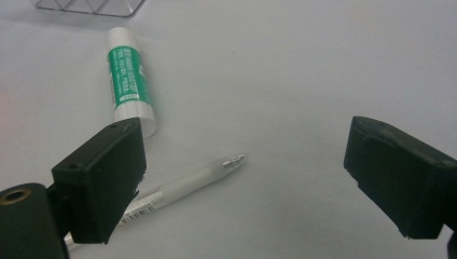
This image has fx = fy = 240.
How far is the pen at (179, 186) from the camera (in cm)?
13.9
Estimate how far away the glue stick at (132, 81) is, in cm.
16.0
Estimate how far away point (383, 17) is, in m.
0.211
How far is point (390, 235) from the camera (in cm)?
12.2
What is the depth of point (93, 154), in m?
0.067
